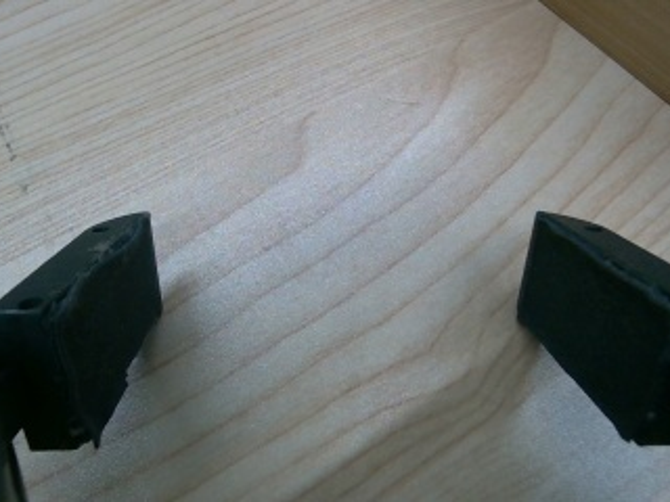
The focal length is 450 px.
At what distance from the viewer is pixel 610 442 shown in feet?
0.302

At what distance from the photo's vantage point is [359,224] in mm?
108

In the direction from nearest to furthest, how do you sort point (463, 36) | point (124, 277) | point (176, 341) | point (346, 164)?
point (124, 277), point (176, 341), point (346, 164), point (463, 36)

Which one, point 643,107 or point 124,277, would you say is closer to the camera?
point 124,277

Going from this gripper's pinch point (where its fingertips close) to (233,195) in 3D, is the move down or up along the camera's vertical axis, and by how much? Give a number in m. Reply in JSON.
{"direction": "up", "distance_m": 0.020}

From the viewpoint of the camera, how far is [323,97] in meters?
0.123

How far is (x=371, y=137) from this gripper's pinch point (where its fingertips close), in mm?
37

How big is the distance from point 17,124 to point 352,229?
9.2 cm

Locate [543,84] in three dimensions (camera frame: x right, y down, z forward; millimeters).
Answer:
(58, -47, 130)

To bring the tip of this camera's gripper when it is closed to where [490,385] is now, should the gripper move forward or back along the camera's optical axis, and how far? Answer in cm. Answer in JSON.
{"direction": "back", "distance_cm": 1.8}

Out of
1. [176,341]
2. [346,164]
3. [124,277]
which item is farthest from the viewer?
[346,164]

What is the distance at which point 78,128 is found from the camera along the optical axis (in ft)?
0.375

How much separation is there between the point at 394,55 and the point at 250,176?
0.189 ft

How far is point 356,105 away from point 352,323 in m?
0.060

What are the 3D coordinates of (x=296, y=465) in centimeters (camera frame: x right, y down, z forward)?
(-0.8, 4.1, 8.6)

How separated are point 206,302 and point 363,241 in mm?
38

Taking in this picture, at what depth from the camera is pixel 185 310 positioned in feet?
0.317

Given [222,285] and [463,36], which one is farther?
[463,36]

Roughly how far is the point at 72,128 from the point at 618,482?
0.481 feet

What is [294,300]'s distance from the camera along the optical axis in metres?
0.099

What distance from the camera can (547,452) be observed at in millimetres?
90

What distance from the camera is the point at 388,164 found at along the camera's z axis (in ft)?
0.380

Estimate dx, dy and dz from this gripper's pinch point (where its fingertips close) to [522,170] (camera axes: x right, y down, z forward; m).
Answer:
(0.044, -0.027, 0.005)

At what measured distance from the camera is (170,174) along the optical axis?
0.110 m

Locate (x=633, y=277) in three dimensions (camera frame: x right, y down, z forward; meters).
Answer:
(0.040, 0.003, 0.062)

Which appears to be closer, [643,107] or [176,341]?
[176,341]
